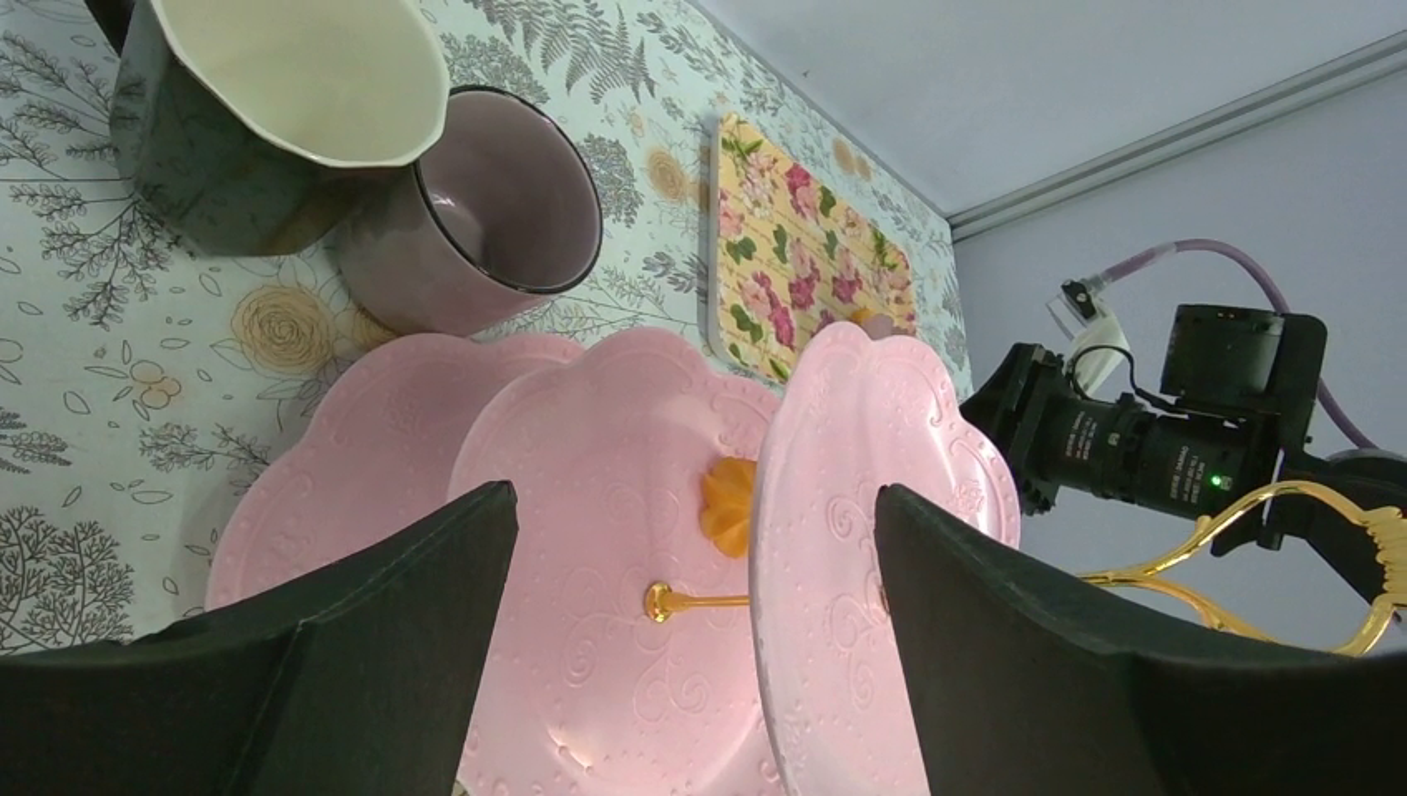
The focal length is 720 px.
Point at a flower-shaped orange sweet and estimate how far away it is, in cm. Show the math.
Location: (725, 514)
Edges: (721, 551), (731, 459)
Size in the image = √((731 - 721)² + (551 - 459)²) = 93 px
Actual size ≈ 3.8 cm
Depth = focal length × actual size / size in the image = 720 × 3.8 / 93 = 29.4 cm
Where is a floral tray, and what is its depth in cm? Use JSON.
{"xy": [808, 264], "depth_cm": 61.3}
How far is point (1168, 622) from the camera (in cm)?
7.9
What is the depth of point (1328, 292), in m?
0.684
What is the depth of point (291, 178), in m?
0.210
